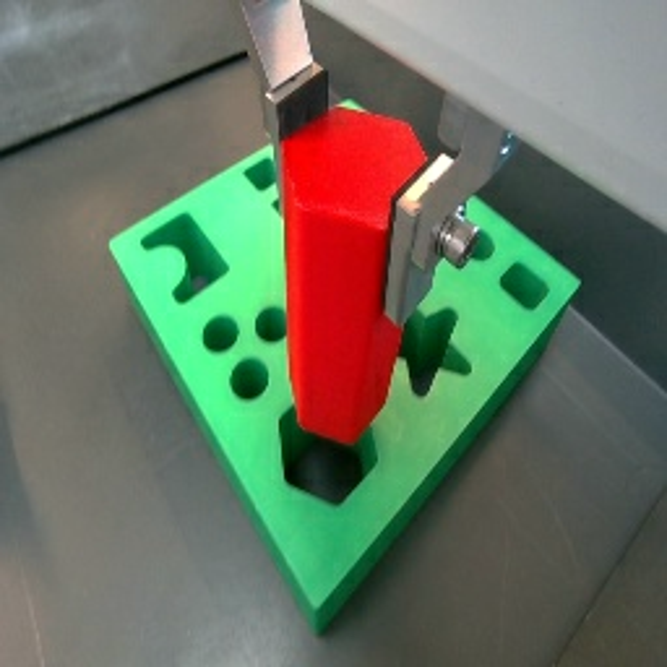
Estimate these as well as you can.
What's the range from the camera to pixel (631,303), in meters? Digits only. 0.289
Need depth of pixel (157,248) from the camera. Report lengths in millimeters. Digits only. 276
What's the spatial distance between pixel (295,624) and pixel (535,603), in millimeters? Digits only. 131
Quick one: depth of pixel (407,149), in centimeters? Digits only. 13.6
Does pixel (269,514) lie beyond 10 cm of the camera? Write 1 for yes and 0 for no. 1
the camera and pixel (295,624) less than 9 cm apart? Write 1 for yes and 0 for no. 0
